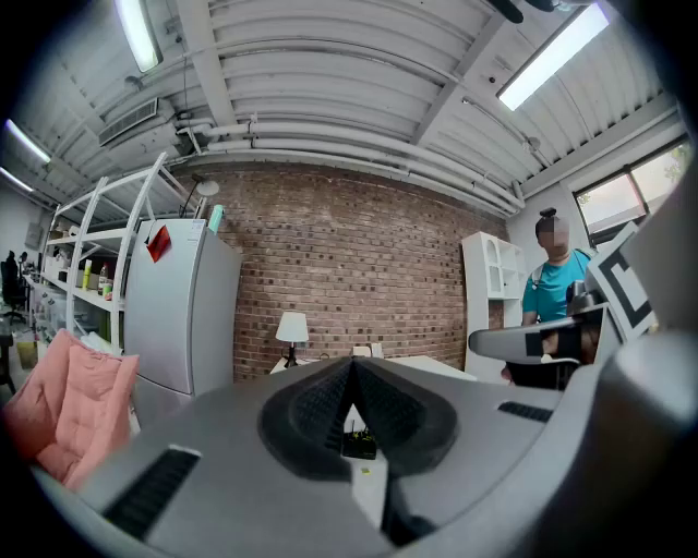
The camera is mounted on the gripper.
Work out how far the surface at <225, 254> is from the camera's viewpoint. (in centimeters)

82.4

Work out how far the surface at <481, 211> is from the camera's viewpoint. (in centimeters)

176.7

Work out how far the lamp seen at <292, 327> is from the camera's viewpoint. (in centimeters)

90.5

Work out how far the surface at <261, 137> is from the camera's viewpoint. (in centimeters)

104.7

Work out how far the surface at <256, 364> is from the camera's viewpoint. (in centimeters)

103.1

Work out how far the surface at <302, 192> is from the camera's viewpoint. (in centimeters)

129.4

